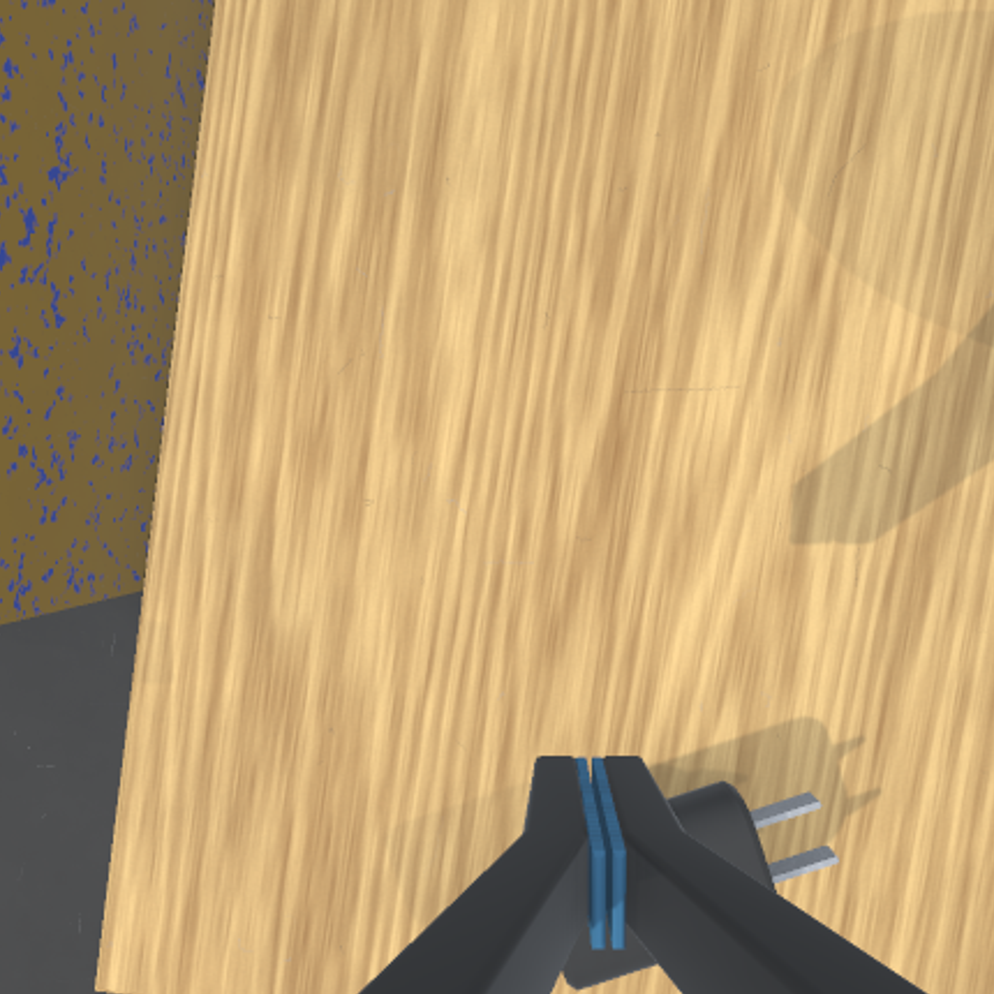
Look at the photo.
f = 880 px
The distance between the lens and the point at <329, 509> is 0.197 meters.
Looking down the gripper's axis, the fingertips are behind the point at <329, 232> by 0.059 meters.
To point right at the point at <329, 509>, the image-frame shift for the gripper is up.
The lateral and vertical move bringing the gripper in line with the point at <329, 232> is 0.054 meters left and 0.105 meters up.
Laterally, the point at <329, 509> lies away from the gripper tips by 0.054 meters left.
